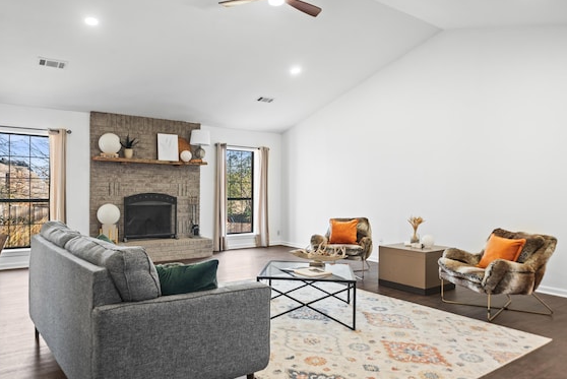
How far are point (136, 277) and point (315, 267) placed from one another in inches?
93.1

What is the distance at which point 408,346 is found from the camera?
335 centimetres

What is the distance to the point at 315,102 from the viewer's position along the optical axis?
318 inches

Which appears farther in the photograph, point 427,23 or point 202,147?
point 202,147

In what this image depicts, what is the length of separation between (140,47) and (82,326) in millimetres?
4196

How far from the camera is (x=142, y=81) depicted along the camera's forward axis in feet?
20.3

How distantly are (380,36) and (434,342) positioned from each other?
4.39 metres

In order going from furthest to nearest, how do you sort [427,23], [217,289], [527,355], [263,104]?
[263,104] → [427,23] → [527,355] → [217,289]

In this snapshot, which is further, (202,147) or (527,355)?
(202,147)

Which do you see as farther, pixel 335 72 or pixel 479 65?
pixel 335 72

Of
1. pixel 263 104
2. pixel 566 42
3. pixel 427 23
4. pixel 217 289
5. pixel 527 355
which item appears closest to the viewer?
pixel 217 289

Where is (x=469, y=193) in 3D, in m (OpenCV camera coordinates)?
(2.64, 0.06, 6.06)

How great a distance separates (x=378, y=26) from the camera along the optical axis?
5876mm

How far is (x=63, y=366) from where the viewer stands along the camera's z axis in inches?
93.8

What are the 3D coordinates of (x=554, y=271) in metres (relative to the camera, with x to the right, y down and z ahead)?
(3.29, 1.00, 5.24)

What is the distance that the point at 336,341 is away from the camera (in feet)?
11.2

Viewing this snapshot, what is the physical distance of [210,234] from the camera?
27.4ft

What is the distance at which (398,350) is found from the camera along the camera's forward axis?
329 cm

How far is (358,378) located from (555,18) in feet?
15.3

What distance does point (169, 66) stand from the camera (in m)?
5.89

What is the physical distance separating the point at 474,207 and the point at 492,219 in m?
0.30

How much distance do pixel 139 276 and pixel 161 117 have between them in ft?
19.8

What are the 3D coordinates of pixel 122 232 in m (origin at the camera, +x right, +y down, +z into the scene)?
(-2.81, 0.74, 7.19)
